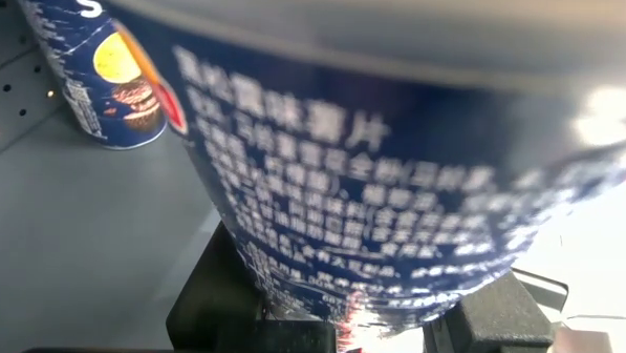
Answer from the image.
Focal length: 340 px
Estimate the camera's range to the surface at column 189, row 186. 266 millimetres
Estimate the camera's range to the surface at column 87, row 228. 223 millimetres
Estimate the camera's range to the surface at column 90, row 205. 233 millimetres
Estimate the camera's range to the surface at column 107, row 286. 205 millimetres
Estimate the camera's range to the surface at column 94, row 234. 222 millimetres
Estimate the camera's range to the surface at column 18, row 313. 184 millimetres
